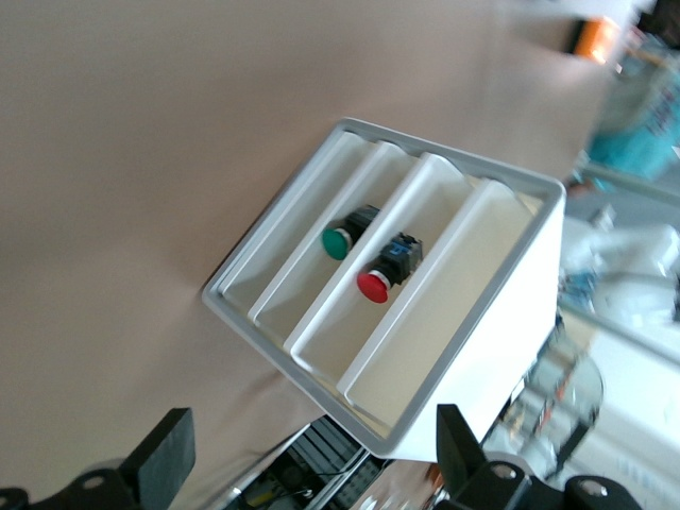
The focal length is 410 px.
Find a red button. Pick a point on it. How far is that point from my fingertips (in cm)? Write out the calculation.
Where the fingertips would meet: pixel (317, 415), depth: about 16.4 cm
Red button: pixel (385, 268), depth: about 42.4 cm
Forward = object depth - fingertip depth = 42.4 - 16.4 = 26.0 cm
Right of the fingertips: about 5.3 cm
Down from the fingertips: about -5.3 cm
Straight-line distance = sqrt(forward^2 + right^2 + down^2) = sqrt(26.0^2 + 5.3^2 + (-5.3)^2) = 27.1 cm
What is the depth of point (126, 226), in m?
0.391
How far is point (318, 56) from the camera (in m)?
0.458
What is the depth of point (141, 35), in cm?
32.9
